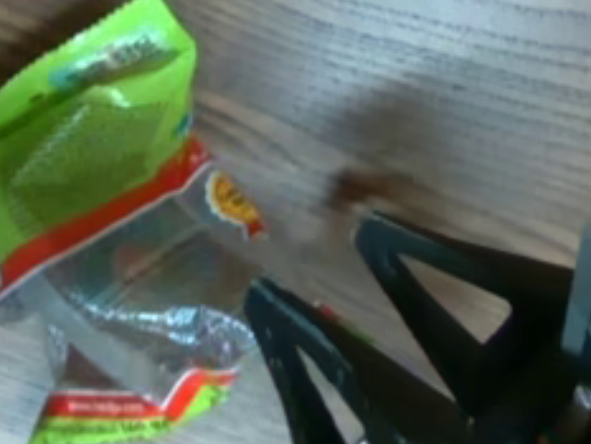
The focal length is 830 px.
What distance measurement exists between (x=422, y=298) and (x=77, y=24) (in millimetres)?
159

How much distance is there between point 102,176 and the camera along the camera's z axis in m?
0.28

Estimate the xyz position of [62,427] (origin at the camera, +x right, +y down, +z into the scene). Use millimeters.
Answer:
(-89, 78, 316)

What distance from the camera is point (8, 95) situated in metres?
0.27

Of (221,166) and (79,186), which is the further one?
(221,166)

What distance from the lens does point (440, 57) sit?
317 mm

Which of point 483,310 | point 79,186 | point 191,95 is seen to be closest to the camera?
point 79,186

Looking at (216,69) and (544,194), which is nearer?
(216,69)

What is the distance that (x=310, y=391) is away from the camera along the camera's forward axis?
0.25 meters

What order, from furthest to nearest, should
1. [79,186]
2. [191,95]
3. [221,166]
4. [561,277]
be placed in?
[221,166]
[191,95]
[79,186]
[561,277]

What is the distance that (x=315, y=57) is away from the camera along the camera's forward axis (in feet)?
1.02

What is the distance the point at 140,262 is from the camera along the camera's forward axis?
279mm

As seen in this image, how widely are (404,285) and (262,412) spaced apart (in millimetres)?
102

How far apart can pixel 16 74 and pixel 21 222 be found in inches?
2.64

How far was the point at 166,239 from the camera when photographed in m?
0.28

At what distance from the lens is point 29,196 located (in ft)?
0.88

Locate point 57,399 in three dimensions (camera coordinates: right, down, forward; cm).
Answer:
(-9.2, 6.8, 32.0)

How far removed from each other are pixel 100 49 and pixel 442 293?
168mm

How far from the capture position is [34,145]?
0.893 feet

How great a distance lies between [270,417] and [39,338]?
101 mm

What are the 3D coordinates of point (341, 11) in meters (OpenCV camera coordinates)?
(0.017, -0.079, 0.308)

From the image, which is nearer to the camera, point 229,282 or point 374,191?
point 229,282

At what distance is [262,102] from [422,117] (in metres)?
0.06
